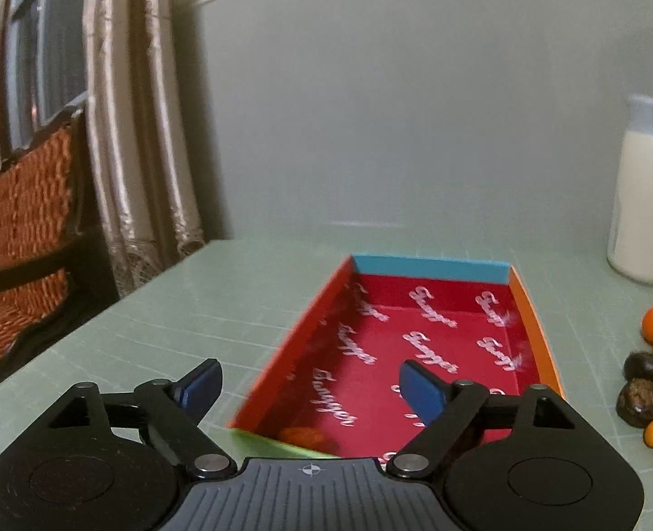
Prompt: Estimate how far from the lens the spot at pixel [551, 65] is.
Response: Somewhere near 397 millimeters.

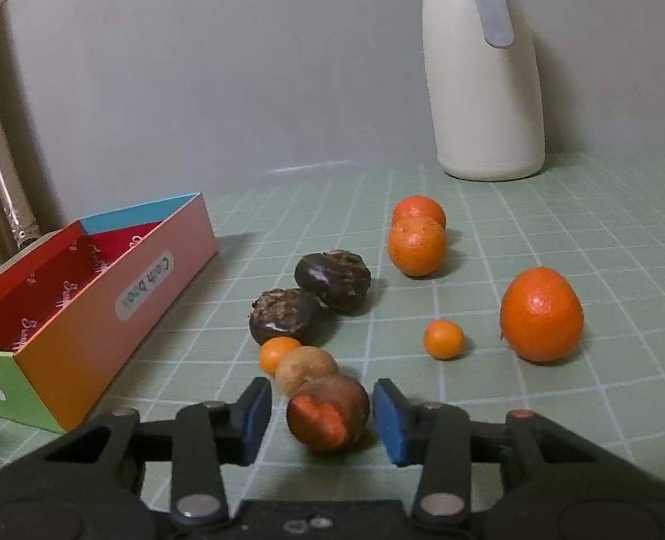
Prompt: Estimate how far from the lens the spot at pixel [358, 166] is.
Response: Somewhere near 588 millimeters.

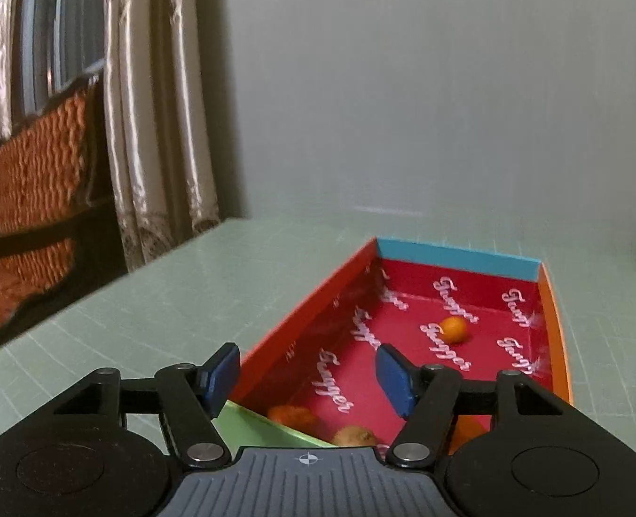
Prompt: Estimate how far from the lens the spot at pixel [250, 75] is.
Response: Somewhere near 623 millimeters.

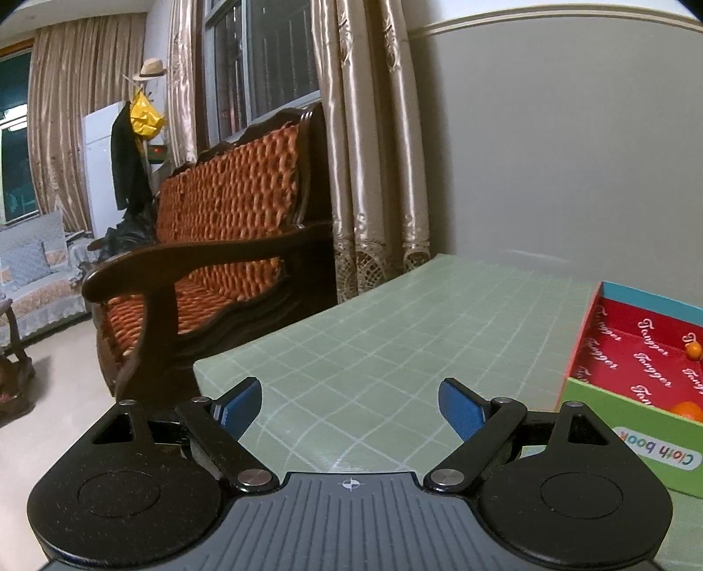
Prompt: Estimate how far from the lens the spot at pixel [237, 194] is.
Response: Somewhere near 1027 millimeters.

